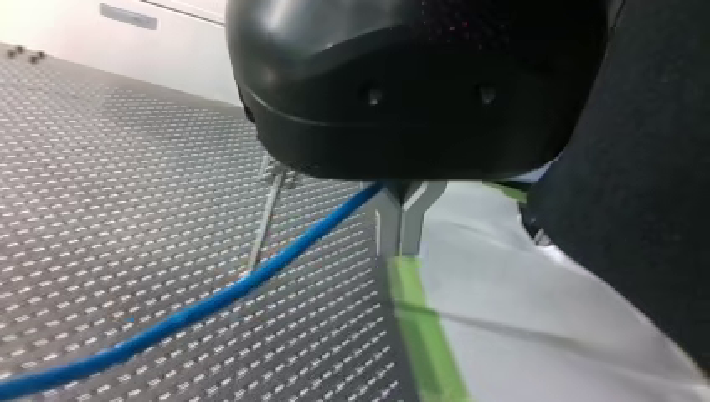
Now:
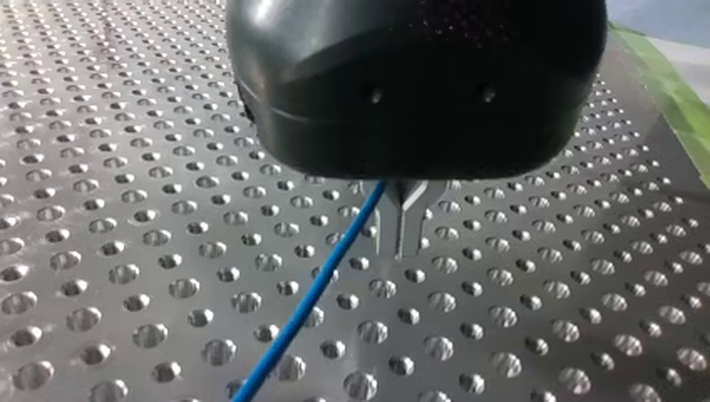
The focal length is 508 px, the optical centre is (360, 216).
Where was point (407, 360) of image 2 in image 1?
out of view
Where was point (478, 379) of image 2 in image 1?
out of view
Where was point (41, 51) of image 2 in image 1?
out of view
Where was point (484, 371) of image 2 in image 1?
out of view
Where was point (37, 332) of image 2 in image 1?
out of view
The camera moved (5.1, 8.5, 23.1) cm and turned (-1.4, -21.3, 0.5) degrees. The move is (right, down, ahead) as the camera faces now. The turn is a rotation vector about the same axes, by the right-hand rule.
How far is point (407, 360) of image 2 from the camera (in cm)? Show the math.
In image 1: out of view, so can't triangulate
Depth by eye ≈ 14.6 cm
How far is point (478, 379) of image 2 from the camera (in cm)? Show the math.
In image 1: out of view, so can't triangulate
Depth by eye ≈ 14.4 cm
